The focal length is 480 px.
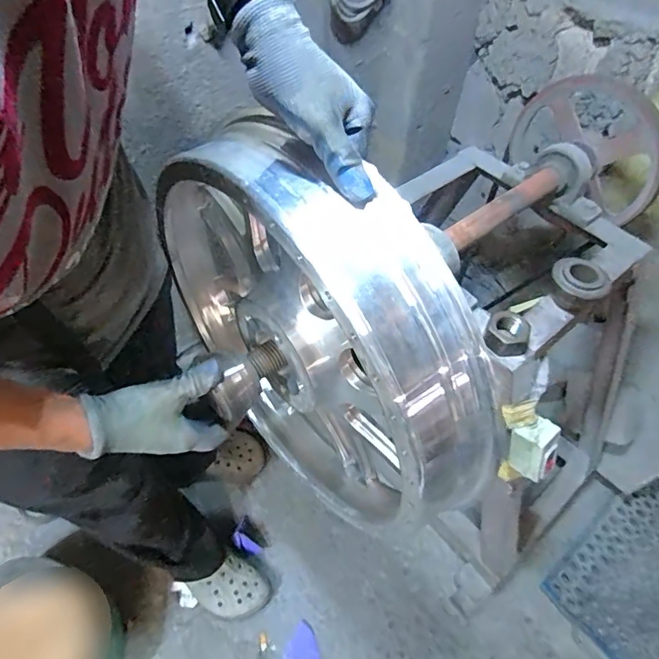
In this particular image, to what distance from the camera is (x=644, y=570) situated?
1037 mm

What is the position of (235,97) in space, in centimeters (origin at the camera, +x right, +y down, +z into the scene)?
(-17.6, -43.3, 86.7)

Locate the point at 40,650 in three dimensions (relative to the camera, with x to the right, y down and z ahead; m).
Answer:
(-0.477, 0.526, 0.808)

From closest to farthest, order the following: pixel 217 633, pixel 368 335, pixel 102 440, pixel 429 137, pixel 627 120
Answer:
pixel 368 335, pixel 102 440, pixel 627 120, pixel 217 633, pixel 429 137

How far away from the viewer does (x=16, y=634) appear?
803 mm

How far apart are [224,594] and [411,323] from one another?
32.53 inches

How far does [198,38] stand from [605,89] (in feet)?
2.478

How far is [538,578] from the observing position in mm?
1044

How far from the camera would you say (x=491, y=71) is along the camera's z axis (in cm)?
105.3

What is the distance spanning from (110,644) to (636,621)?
1.029 m

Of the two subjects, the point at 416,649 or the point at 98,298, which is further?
the point at 416,649

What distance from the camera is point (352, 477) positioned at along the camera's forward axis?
0.720 m

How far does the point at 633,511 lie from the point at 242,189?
118.2 cm

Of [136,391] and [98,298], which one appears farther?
[98,298]

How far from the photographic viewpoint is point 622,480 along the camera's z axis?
110.4cm

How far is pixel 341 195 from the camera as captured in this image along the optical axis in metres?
0.380

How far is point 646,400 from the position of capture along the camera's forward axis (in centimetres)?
107.4

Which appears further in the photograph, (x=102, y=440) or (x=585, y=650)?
(x=585, y=650)

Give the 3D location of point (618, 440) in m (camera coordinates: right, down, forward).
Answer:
(0.639, 0.242, 1.066)

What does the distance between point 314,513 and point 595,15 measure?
113.8 cm

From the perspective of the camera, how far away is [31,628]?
820 millimetres

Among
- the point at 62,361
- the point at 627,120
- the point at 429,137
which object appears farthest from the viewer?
the point at 429,137

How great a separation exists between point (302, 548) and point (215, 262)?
2.203ft
